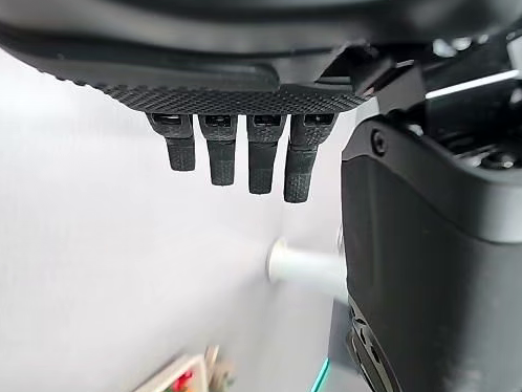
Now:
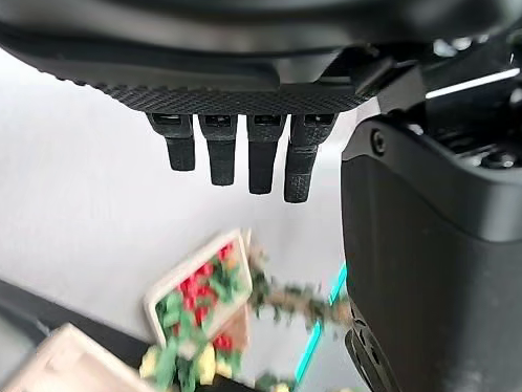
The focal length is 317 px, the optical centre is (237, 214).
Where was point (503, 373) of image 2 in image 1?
on the gripper
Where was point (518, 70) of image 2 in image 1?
on the gripper
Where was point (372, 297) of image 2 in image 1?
on the gripper
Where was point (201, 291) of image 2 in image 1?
out of view
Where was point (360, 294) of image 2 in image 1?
on the gripper
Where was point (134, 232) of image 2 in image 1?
[78, 369]
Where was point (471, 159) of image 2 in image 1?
on the gripper
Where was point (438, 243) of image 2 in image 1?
on the gripper
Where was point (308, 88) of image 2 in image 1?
on the gripper
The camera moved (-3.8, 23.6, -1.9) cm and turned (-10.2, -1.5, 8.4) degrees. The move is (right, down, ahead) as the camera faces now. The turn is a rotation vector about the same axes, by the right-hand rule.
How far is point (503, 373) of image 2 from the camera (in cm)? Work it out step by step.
Match in image 1: it moves with the camera, so can't triangulate
Depth by eye ~ 7.4 cm
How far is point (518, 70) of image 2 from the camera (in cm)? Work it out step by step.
Match in image 1: it moves with the camera, so can't triangulate
Depth by eye ~ 5.8 cm
